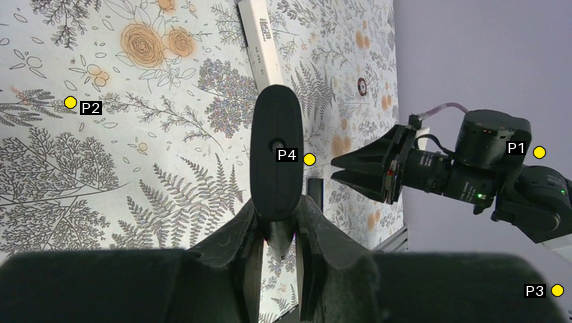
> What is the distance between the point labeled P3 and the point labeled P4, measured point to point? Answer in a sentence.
The distance from the point labeled P3 to the point labeled P4 is 678 mm.
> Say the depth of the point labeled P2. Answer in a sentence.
The camera depth at the point labeled P2 is 219 mm.
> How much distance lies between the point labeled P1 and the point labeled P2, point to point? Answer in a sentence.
The point labeled P1 and the point labeled P2 sit about 869 mm from each other.
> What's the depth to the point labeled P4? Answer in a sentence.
Measured from the camera, the point labeled P4 is 470 mm away.
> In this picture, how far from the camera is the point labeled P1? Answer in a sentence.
The point labeled P1 is at a depth of 662 mm.
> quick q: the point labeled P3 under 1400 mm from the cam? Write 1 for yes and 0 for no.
1
